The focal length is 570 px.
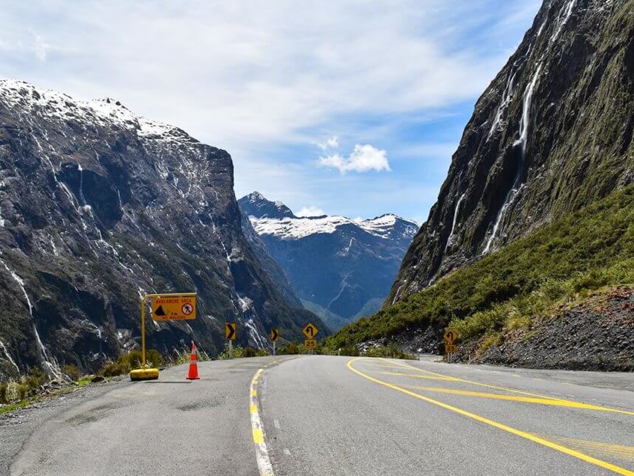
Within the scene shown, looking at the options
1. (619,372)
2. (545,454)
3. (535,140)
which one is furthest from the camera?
(535,140)

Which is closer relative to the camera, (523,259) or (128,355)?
(128,355)

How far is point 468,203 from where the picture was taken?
7431 cm

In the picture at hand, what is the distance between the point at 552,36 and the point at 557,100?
11.6 meters

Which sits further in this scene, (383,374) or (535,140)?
(535,140)

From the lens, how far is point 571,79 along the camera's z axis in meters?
63.0

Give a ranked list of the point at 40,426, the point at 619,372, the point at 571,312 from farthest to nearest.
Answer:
the point at 571,312 > the point at 619,372 > the point at 40,426

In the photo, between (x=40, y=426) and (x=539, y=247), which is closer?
(x=40, y=426)

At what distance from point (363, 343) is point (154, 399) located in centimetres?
3152

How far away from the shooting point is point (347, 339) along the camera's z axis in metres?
46.2

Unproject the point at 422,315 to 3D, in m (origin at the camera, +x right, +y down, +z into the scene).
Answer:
(7.30, 5.39, 39.81)

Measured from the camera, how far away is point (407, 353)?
121ft

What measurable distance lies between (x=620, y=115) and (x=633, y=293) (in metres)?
35.0

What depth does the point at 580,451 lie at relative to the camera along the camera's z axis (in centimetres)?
637

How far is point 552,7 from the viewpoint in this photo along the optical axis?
245ft

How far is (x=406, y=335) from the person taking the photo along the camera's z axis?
3983cm

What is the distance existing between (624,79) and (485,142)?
2728 centimetres

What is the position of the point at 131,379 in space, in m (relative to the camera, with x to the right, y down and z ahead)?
(-5.44, 4.14, 16.47)

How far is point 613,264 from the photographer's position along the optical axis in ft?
89.1

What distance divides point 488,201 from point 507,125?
11.4 metres

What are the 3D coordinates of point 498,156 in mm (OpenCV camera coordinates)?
(22739, -10216, 72500)

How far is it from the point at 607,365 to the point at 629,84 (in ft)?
135

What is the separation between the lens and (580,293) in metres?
23.2
